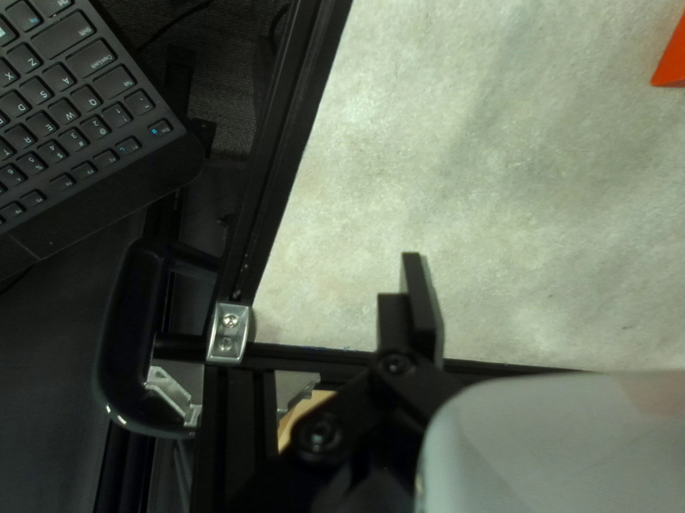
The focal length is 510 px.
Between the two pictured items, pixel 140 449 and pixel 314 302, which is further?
pixel 140 449

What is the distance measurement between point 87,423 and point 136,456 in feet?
0.237

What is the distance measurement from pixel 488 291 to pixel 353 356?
0.309 ft

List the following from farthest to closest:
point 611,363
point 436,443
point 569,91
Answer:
point 611,363
point 569,91
point 436,443

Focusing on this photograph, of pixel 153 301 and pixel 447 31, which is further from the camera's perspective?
pixel 153 301

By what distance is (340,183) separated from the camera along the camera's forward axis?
24.4 cm

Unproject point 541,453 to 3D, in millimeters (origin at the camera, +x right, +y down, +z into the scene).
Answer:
(27, 27, 68)

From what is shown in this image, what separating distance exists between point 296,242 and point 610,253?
0.196 m

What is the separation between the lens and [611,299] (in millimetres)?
342

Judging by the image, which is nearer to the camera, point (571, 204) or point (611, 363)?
point (571, 204)

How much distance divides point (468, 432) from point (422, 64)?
0.578 ft

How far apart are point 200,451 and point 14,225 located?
10.93 inches

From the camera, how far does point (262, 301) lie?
0.286 metres

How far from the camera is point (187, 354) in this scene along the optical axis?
0.280 metres

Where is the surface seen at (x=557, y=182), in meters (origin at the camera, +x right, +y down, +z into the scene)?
(0.114, -0.040, 0.267)

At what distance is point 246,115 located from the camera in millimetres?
1101

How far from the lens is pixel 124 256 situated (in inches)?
15.09

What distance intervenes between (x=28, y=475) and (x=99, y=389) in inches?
13.67

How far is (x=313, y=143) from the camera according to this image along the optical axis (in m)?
0.228

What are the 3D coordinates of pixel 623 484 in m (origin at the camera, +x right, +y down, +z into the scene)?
(0.036, 0.029, 0.063)

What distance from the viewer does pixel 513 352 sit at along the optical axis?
0.361m

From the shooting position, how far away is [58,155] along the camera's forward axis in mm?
377

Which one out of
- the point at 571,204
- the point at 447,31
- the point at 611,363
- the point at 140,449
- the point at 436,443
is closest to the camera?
the point at 436,443
